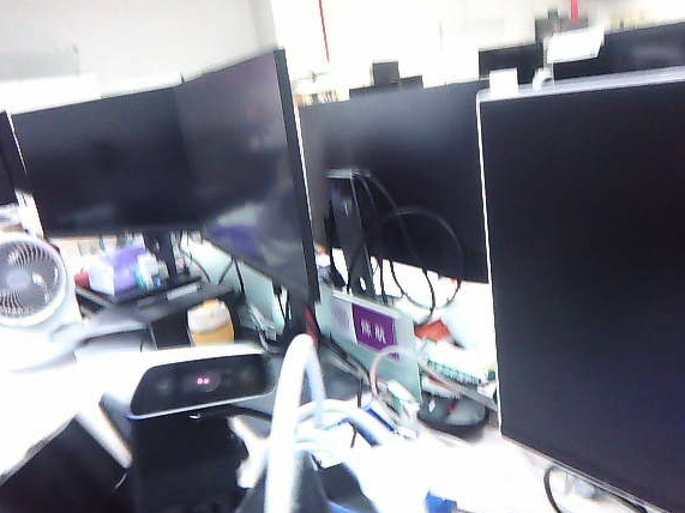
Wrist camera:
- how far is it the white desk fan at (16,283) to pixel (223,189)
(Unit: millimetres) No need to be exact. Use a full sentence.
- The estimated distance from pixel (223,189) to the white desk fan at (16,283) is 625 mm.
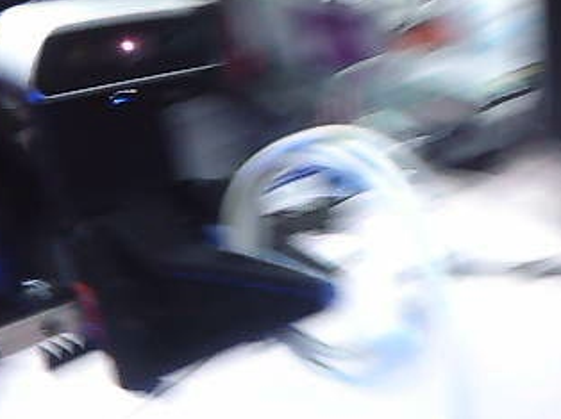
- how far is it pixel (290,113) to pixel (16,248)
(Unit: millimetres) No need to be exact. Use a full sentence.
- The estimated distance from pixel (16,248) to pixel (290,113) is 709 mm.
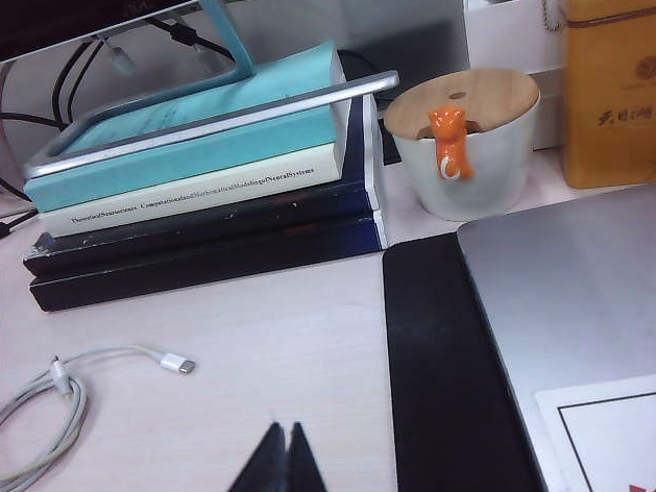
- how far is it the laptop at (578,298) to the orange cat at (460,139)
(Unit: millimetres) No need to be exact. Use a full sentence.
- The estimated distance from the orange cat at (460,139) to the laptop at (578,298) is 114 mm.
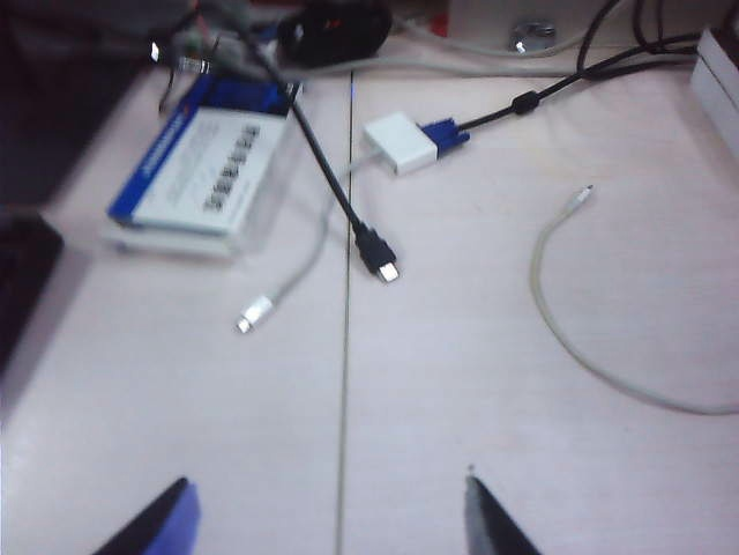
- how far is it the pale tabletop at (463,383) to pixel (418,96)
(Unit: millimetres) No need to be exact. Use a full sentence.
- The estimated distance from pixel (418,96) to the pale tabletop at (463,383) is 296 mm.
